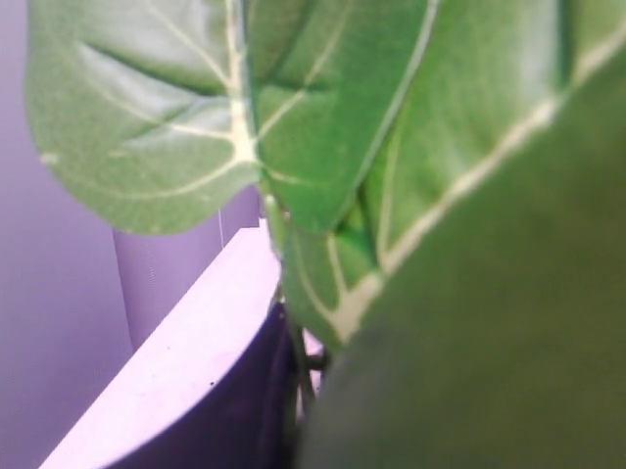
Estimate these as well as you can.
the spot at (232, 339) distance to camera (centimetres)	48.0
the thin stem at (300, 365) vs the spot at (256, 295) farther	spot at (256, 295)
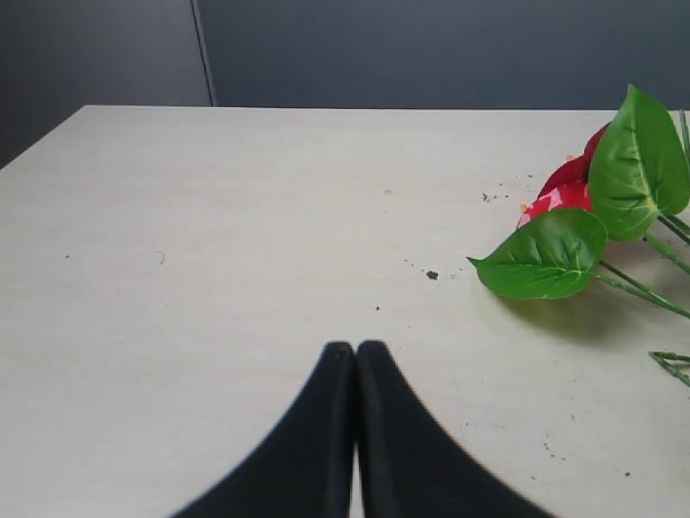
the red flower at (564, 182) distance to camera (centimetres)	38.5
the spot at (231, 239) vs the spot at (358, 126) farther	spot at (358, 126)
